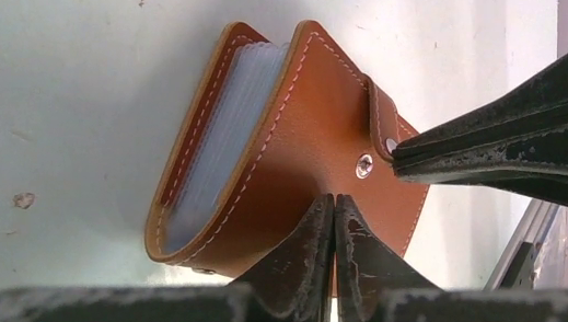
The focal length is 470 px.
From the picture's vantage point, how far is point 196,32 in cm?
13.8

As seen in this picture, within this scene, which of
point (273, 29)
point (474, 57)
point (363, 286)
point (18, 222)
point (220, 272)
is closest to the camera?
point (363, 286)

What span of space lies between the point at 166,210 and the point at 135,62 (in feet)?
0.13

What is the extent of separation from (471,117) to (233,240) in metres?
0.07

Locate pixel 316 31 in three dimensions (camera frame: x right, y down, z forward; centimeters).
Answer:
(0.9, -3.7, 13.1)

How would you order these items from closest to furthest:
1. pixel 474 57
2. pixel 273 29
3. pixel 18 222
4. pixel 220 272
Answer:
pixel 18 222, pixel 220 272, pixel 273 29, pixel 474 57

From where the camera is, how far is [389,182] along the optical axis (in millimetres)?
171

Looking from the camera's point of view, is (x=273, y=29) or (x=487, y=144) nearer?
(x=487, y=144)

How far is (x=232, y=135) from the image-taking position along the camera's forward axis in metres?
0.13

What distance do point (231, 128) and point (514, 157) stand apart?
75 millimetres

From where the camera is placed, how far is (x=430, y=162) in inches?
5.23

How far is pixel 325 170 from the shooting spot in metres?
0.14

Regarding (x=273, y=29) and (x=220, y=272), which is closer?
(x=220, y=272)

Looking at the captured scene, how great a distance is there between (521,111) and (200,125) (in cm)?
8.6

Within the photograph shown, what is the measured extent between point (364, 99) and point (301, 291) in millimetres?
90

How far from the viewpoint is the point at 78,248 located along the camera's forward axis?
0.12 m

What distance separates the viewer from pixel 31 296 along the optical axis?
0.04 metres

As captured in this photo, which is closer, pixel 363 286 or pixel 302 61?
pixel 363 286

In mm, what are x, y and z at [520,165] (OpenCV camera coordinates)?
(58, 1, 110)

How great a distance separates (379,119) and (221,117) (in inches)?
1.97

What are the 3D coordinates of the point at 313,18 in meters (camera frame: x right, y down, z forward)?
(0.011, -0.054, 0.175)

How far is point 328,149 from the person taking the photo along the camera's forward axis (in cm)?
14.3

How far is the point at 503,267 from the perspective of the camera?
1.363ft
